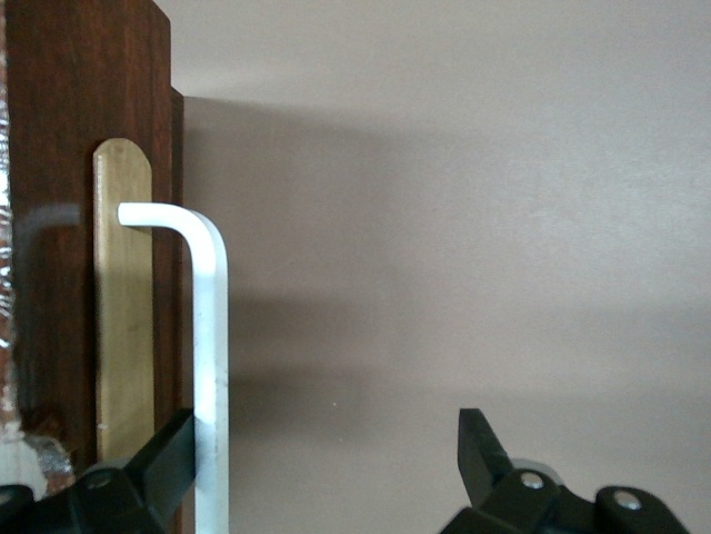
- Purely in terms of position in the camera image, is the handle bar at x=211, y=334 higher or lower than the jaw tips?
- higher
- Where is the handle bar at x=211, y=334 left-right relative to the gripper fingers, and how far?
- 3.7 cm left
